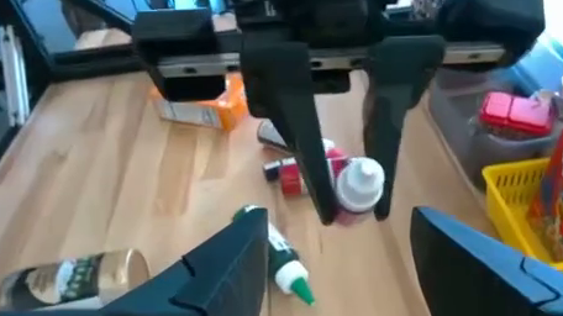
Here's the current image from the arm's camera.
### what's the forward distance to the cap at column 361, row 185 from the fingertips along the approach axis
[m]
0.037

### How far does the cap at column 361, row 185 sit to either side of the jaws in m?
0.008 to the right

